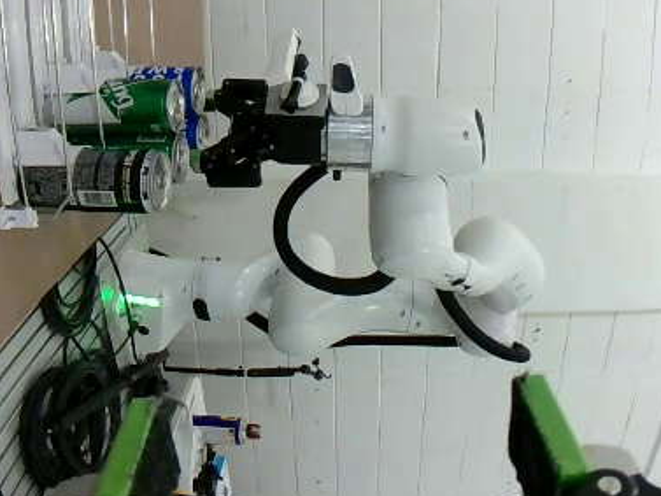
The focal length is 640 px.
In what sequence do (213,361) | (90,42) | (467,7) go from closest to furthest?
(90,42) < (467,7) < (213,361)

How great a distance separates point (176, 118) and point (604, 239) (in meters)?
2.086

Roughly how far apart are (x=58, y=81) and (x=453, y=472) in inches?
106.51

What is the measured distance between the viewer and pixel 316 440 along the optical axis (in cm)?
278.8

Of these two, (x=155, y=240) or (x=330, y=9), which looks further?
(x=155, y=240)

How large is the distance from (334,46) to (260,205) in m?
0.622

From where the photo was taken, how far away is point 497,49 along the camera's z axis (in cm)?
204.1

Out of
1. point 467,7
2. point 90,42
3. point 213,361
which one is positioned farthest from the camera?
point 213,361

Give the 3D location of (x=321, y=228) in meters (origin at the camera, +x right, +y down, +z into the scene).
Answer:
(-0.032, -0.069, 2.277)

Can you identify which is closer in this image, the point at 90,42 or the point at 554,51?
the point at 90,42

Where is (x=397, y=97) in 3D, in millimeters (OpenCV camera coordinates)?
(72, -163, 670)

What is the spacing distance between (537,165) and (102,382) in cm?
174.2

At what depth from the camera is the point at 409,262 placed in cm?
70.0

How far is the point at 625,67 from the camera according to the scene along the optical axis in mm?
2030

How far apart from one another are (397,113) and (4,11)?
1.326ft

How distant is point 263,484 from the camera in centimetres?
294.1

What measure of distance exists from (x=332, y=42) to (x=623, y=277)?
57.09 inches

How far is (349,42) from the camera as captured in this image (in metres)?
2.067

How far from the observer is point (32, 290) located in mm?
580

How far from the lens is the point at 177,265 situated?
1.124 meters

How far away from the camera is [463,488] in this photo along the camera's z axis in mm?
2869

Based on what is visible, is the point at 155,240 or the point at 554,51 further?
the point at 155,240

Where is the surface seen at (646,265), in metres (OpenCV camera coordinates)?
(1.251, 0.085, 2.315)
